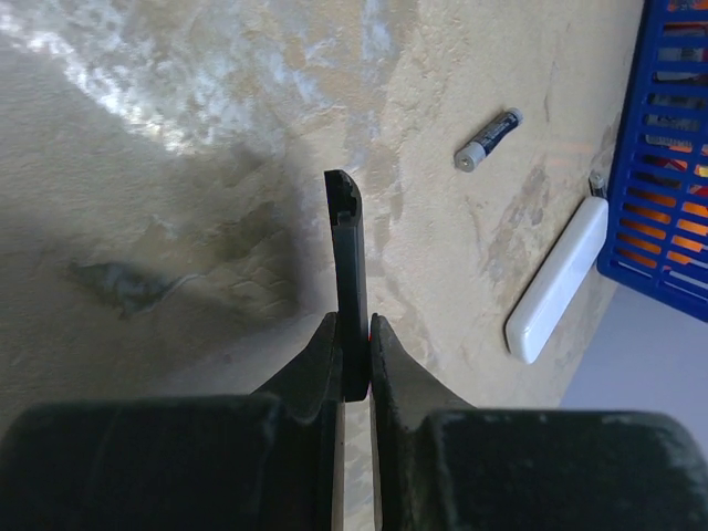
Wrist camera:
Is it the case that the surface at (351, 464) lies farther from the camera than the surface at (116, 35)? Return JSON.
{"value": true}

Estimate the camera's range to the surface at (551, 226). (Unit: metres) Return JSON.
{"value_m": 0.305}

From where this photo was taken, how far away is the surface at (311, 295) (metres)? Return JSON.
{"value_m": 0.152}

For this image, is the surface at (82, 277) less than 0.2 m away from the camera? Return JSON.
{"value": true}

